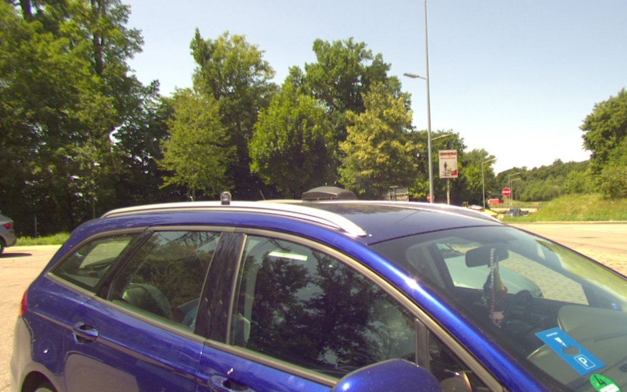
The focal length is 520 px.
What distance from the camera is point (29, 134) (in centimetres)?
2815

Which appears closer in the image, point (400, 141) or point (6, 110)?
point (400, 141)

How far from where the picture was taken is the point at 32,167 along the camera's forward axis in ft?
83.9

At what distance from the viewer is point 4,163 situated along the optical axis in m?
24.9

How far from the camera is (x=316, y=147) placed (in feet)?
117

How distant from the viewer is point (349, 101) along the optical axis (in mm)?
71298

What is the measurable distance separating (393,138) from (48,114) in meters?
17.2

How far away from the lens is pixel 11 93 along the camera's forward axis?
2625 cm

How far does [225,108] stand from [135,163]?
30.8 feet

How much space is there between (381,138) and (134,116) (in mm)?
22482

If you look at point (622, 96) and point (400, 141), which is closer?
point (400, 141)

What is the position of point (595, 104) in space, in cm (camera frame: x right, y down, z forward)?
(2841, -894, 4997)

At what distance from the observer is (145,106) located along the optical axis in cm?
4020

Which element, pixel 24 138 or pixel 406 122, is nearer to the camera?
pixel 406 122

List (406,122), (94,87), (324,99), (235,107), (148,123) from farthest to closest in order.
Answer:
1. (324,99)
2. (235,107)
3. (148,123)
4. (94,87)
5. (406,122)

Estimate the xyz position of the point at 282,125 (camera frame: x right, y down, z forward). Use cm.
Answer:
(-206, -468, 3585)

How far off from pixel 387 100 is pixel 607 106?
113 feet

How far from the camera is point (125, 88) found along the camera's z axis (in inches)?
1491

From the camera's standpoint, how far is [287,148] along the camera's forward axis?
113 ft

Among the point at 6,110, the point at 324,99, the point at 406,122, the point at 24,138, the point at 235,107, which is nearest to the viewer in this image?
the point at 406,122

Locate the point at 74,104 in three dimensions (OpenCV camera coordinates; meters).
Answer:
(-12.87, -4.81, 29.11)

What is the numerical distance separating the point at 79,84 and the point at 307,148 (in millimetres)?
14593

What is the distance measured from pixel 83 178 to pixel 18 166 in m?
4.29
